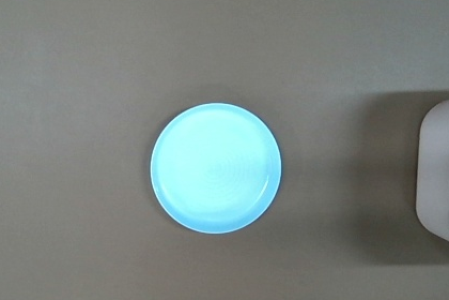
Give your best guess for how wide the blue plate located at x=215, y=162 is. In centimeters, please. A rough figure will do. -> It measures about 19 centimeters.
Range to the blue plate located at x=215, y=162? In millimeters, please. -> I'd say 605 millimeters.
